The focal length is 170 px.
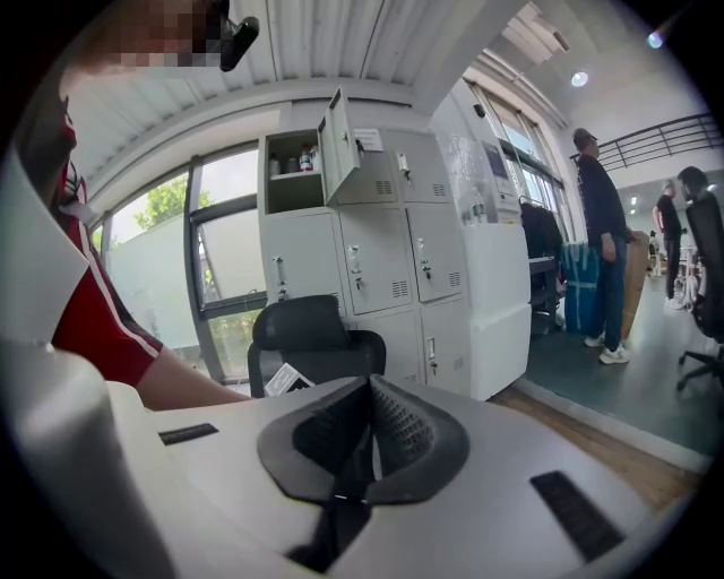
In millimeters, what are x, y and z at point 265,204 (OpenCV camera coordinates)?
(-408, -366, 604)

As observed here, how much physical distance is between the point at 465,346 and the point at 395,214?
0.766 m

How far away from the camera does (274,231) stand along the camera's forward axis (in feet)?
2.007

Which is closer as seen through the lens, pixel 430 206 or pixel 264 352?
pixel 264 352

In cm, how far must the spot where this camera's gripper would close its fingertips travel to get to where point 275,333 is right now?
53.8

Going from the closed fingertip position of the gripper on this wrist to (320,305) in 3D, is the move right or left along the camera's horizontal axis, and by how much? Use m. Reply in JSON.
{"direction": "left", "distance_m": 0.130}

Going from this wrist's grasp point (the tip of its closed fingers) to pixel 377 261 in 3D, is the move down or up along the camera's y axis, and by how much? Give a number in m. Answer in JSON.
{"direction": "up", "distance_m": 0.182}

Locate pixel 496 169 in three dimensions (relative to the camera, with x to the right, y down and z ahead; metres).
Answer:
(1.485, -1.404, 1.406)

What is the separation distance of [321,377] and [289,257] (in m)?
0.455

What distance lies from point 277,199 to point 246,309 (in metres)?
0.926

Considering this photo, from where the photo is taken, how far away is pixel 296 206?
0.868 metres

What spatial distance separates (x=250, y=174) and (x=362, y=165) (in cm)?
129.8

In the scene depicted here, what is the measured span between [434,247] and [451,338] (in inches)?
18.29

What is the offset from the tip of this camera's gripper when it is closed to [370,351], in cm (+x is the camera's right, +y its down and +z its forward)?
(2.5, 12.7, 40.8)

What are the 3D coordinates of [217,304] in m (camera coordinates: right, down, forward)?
(-1.222, 0.098, 1.176)

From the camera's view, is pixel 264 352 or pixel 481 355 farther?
pixel 481 355

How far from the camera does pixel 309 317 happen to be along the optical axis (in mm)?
527

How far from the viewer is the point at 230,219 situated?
4.003ft

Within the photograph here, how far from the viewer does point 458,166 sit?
85.6cm

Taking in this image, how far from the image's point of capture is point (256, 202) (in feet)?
4.008

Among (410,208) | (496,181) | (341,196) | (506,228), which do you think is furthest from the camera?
(496,181)

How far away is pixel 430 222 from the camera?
0.748 m

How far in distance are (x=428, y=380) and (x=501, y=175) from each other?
227.9 centimetres

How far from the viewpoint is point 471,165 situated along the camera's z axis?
89.1cm

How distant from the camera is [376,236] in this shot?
2.284ft

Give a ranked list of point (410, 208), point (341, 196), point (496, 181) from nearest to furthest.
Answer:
point (341, 196) < point (410, 208) < point (496, 181)

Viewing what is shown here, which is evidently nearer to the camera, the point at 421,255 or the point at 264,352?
the point at 264,352
